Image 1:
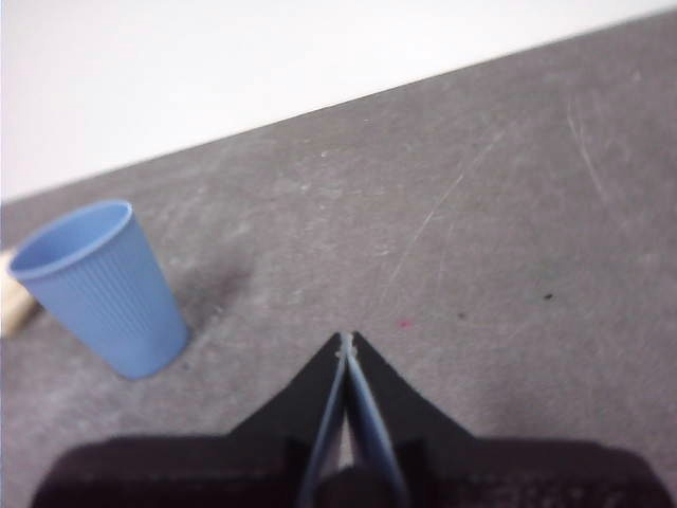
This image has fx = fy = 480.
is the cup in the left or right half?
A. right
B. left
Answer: B. left
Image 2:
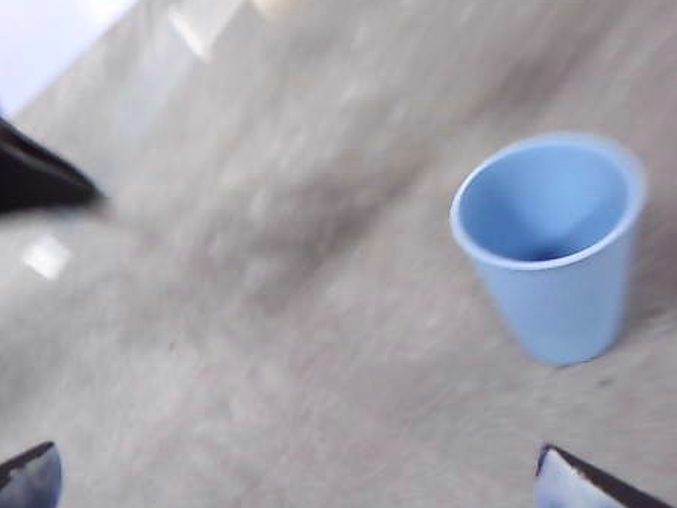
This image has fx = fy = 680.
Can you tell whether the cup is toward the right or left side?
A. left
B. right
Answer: B. right
